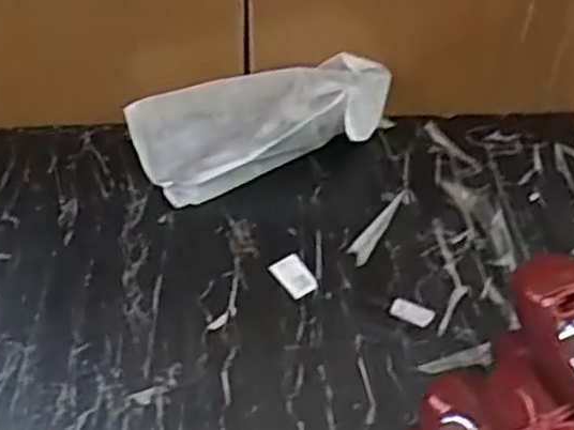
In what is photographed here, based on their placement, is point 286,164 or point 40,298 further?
point 286,164

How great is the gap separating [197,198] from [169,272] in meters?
0.113

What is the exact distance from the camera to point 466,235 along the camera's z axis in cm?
88.3

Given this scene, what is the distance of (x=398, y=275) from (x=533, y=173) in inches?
8.32

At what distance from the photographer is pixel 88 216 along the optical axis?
0.899m

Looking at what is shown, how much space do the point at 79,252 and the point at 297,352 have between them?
0.856 ft

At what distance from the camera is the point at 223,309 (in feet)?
2.696

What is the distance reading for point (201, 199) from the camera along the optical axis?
0.933 m

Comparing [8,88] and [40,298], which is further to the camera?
[8,88]

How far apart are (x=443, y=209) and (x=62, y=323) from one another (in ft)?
1.394

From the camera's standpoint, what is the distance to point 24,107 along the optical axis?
1.023 m

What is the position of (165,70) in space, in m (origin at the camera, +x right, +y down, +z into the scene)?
(-0.164, -0.196, 1.093)

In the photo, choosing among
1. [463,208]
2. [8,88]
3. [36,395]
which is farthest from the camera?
[8,88]

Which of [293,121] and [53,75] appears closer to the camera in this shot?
[293,121]

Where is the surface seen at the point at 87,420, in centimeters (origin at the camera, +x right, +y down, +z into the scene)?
(-18.2, 18.8, 73.8)

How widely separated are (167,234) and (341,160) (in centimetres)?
21.7

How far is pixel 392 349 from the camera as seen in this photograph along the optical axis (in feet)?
2.596

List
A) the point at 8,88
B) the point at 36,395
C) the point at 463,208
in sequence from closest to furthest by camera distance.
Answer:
the point at 36,395 < the point at 463,208 < the point at 8,88

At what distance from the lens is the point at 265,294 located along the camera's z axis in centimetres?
83.5

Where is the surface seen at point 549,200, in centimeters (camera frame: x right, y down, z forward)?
(28.9, -1.6, 90.3)

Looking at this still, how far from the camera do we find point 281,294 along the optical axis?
2.743ft

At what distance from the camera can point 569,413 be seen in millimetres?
470

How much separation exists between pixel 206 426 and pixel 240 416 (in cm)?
3.3
